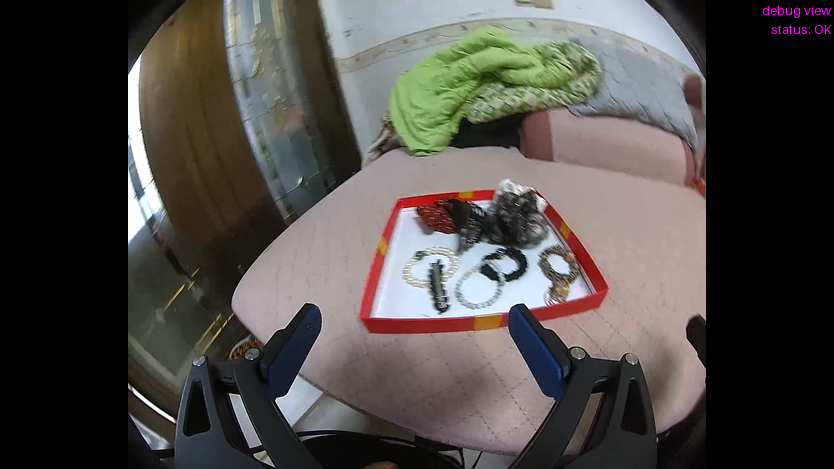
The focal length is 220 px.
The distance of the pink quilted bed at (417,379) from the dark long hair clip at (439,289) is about 10 centimetres.
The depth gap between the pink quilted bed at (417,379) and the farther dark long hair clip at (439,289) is 6 centimetres.
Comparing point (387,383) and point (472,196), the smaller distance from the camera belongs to point (387,383).
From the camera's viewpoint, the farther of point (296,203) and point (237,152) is point (296,203).
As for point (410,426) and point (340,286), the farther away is point (340,286).
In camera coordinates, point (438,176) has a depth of 56 centimetres.
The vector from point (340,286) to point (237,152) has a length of 71 centimetres.
